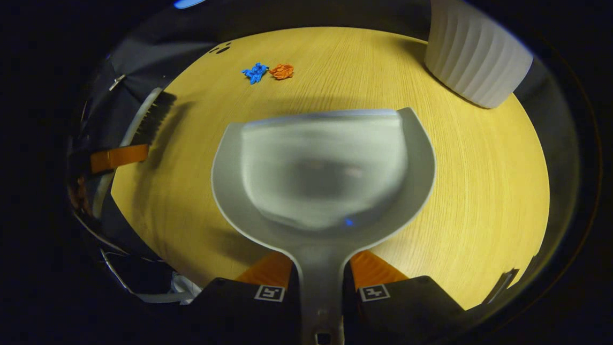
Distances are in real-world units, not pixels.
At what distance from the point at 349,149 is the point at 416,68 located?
248 mm

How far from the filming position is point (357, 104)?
0.624 feet

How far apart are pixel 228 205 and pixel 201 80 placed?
1.215 ft

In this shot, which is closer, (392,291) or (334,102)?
(392,291)

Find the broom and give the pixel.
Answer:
(151, 117)

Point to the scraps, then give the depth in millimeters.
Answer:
(255, 72), 228 millimeters

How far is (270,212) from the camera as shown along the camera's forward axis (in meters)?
0.16

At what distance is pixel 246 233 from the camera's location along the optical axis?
0.12 m

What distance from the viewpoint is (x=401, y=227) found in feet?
0.33

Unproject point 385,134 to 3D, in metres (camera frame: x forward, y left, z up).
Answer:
(0.159, -0.081, 0.044)

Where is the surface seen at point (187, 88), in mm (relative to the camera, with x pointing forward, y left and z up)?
(299, 305, 231)

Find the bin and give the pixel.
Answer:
[475,60]

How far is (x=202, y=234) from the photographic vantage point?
16.3cm

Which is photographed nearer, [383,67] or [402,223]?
[402,223]

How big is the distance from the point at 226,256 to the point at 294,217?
3.75 inches

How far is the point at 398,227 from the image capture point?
0.10 m

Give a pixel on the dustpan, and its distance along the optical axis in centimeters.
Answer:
(322, 180), 16.1 centimeters

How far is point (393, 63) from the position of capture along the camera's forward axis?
21.6 centimetres

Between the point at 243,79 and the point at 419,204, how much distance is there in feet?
1.07

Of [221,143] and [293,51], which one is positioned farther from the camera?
[293,51]

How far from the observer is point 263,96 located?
220 millimetres
